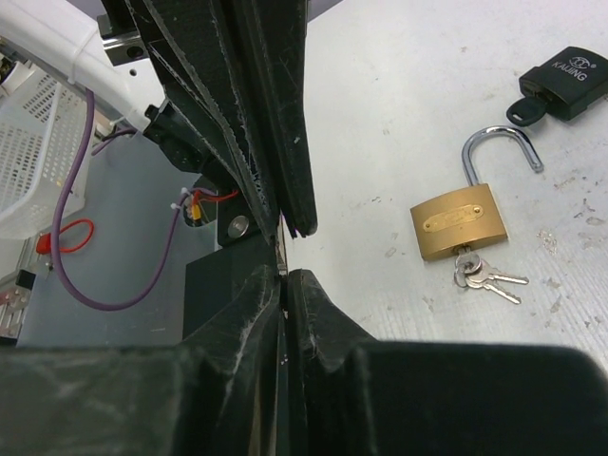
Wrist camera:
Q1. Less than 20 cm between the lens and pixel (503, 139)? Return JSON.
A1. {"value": false}

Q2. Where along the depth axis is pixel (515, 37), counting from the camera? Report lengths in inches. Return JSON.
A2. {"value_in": 16.3}

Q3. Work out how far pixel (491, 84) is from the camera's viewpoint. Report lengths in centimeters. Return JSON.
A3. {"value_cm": 40.5}

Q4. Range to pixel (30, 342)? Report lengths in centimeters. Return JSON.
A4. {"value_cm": 63.1}

